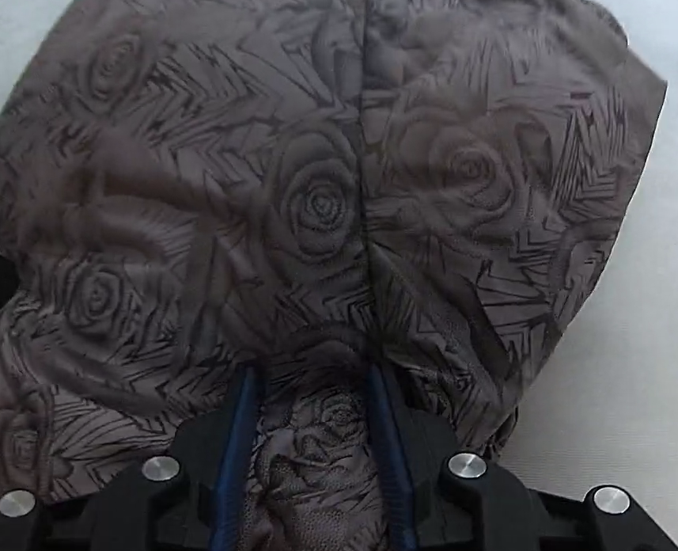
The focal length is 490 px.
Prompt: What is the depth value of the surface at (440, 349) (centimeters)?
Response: roughly 11.5 cm

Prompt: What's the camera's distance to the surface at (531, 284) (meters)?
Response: roughly 0.113 m

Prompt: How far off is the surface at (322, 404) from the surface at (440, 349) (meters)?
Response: roughly 0.032 m

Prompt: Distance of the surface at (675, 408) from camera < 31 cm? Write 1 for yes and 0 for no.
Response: 1

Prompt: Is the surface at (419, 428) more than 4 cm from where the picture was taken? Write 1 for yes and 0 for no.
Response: 1

